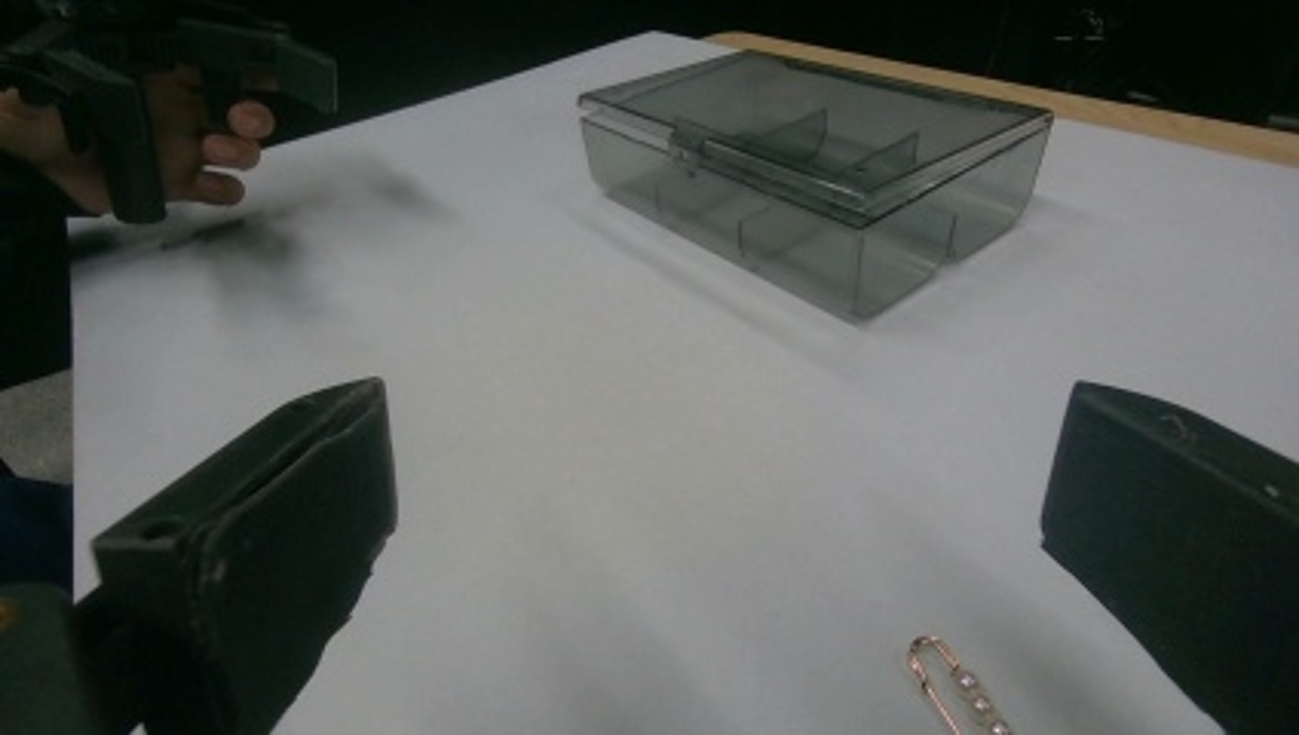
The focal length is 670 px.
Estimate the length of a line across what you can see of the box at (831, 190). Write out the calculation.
Real size ≈ 20.3 cm
Endpoints: (587, 142), (1008, 226)
Size in the image = sqrt((1008 - 587)^2 + (226 - 142)^2) = 429 px
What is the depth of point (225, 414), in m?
0.259
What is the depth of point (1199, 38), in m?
1.661
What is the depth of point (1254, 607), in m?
0.063
